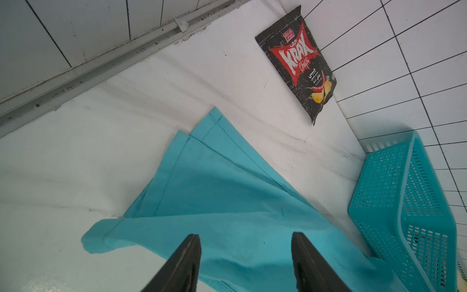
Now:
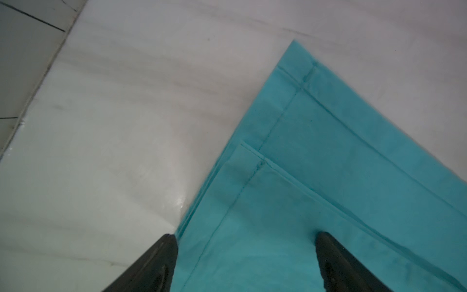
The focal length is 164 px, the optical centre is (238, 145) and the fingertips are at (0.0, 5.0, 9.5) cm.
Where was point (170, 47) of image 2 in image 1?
[160, 97]
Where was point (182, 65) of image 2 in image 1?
[164, 105]
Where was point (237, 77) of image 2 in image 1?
[190, 115]
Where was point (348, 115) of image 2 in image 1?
[233, 136]
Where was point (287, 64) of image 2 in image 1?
[212, 113]
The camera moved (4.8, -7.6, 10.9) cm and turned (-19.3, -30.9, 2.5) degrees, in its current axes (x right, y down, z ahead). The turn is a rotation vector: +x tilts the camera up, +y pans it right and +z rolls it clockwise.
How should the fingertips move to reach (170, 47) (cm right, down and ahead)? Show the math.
Same point in image 1: (160, 97)
Lens distortion: small
Without the rotation = (160, 97) rotated by (19.3, 30.9, -2.5) degrees = (247, 38)
Disparity in x = 247 − 170 = 77 px
Pixels from centre = 247 − 238 = 9 px
Depth = (focal length × move right − pixels from centre × move ahead) / disparity = (164 × 4.8 − 9 × 10.9) / 77 = (787.2 − 98.1) / 77 = 689.1 / 77 = 8.9 cm
Right of the camera ≈ -3.7 cm
Down from the camera ≈ -5.0 cm
Offset = (right, down, depth) − fingertips = (-3.7, -5.0, 8.9) − (0.0, 5.0, 9.5) = (-3.7, -10.0, -0.6) cm
If I closed now, would that point be between the fingertips? no
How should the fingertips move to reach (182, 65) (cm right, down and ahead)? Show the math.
Same point in image 1: (164, 105)
Lens distortion: small
Without the rotation = (164, 105) rotated by (19.3, 30.9, -2.5) degrees = (251, 46)
Disparity in x = 251 − 182 = 69 px
Pixels from centre = 251 − 238 = 13 px
Depth = (focal length × move right − pixels from centre × move ahead) / disparity = (164 × 4.8 − 13 × 10.9) / 69 = (787.2 − 141.7) / 69 = 645.5 / 69 = 9.4 cm
Right of the camera ≈ -3.2 cm
Down from the camera ≈ -4.3 cm
Offset = (right, down, depth) − fingertips = (-3.2, -4.3, 9.4) − (0.0, 5.0, 9.5) = (-3.2, -9.3, -0.1) cm
If I closed now, would that point be between the fingertips? no
